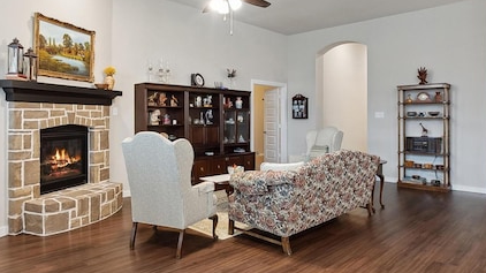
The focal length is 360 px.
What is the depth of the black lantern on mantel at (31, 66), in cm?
398.0
